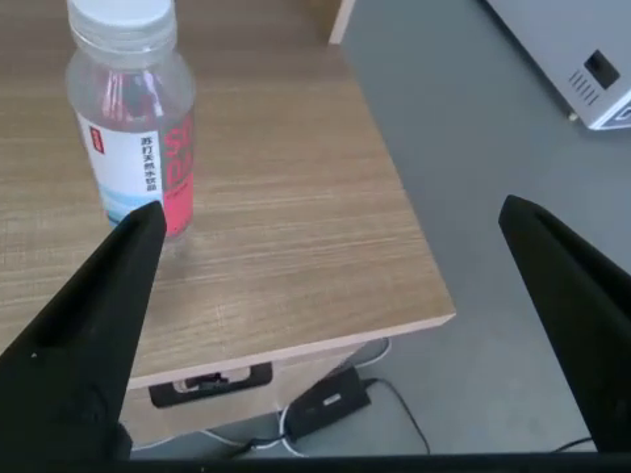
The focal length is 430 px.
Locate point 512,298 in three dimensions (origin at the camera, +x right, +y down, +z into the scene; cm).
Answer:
(59.7, 19.0, 132.2)

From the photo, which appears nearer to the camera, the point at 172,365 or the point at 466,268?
the point at 172,365

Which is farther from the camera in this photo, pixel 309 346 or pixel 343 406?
pixel 343 406

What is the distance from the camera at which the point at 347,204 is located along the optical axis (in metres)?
0.395

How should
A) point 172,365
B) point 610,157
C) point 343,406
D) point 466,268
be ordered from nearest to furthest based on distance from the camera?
1. point 172,365
2. point 343,406
3. point 466,268
4. point 610,157

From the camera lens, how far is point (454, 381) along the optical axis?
1150 millimetres

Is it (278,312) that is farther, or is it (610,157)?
(610,157)

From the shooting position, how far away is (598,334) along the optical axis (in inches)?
3.34

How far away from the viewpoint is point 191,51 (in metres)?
0.441

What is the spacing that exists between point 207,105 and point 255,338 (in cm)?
23.4

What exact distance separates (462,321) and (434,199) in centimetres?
41.5

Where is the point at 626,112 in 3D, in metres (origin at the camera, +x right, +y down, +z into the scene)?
(1.254, -0.502, 1.762)

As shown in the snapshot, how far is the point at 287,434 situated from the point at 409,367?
1.210 feet

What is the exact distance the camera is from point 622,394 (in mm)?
80

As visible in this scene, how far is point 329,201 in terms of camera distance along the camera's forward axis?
15.41 inches

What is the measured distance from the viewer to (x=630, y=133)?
1.892 metres

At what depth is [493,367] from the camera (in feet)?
3.933

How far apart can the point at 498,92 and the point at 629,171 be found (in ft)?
1.991

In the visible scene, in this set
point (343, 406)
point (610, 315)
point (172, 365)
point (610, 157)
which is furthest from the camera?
point (610, 157)

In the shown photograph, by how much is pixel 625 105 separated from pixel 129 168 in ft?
6.671

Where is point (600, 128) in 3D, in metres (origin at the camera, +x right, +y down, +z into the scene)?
(1.174, -0.449, 1.801)

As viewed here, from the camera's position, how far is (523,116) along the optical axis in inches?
69.56

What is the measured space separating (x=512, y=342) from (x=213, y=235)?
1.157 m
